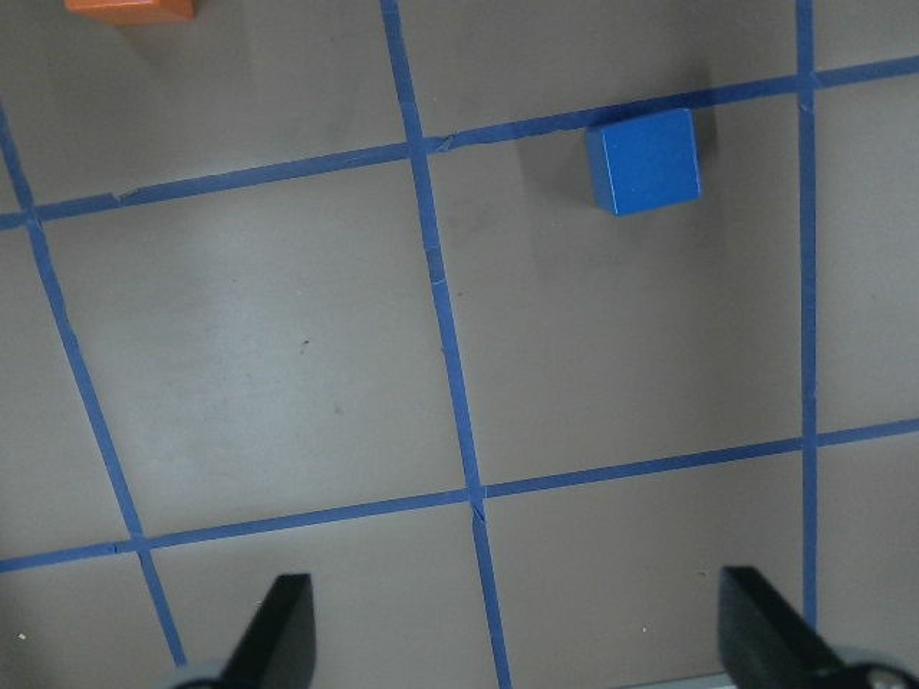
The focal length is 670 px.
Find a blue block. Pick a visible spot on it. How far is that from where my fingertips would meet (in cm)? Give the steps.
Where the fingertips would meet: at (511, 584), depth ≈ 16.0 cm
Blue block: at (642, 157), depth ≈ 36.5 cm
Forward = object depth - fingertip depth = 36.5 - 16.0 = 20.5 cm
Right of the fingertips ≈ 8.7 cm
Down from the fingertips ≈ -16.0 cm
Straight-line distance = sqrt(forward^2 + right^2 + down^2) = sqrt(20.5^2 + 8.7^2 + (-16.0)^2) = 27.4 cm
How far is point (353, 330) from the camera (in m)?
0.442
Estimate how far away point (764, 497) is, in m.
0.483
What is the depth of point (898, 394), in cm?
46.1
